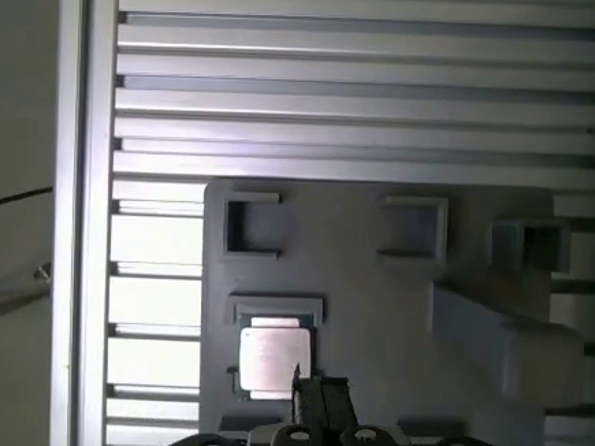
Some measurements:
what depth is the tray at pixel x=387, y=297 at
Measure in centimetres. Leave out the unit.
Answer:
33.7
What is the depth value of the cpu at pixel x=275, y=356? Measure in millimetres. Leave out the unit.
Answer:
320
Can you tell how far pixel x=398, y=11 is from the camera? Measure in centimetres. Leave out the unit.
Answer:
34.1
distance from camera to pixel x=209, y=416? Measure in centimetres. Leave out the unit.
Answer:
33.5
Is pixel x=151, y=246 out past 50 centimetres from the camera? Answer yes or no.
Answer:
no
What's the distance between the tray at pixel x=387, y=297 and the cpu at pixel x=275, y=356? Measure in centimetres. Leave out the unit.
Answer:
7.8
